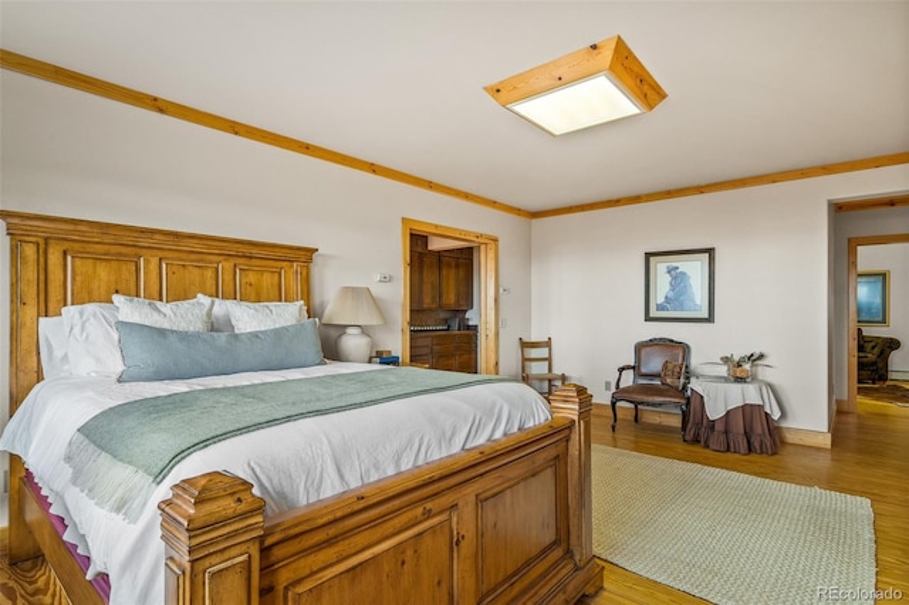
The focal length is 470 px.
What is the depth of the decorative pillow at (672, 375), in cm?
485.9
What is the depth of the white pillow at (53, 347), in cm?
242.2
